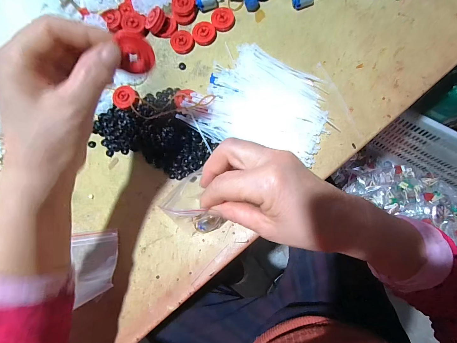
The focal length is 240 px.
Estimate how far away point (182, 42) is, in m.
0.342
